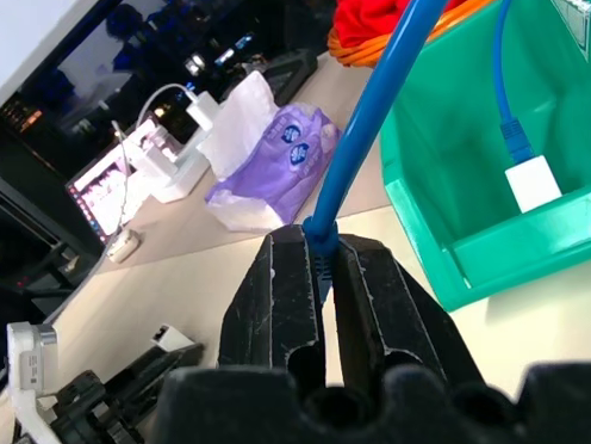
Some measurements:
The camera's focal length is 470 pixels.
Give the depth of point (x=14, y=32) relative to the camera. Give it in m. Return JSON.
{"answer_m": 0.952}
Give the depth of point (x=263, y=166) relative to the camera. Give it in m. Return JSON.
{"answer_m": 0.422}
Give the depth of point (x=460, y=399) relative to the camera. Give it in m. Return JSON.
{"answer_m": 0.065}
Give the depth of point (x=517, y=94) relative to the camera. Give it in m. Return JSON.
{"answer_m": 0.305}
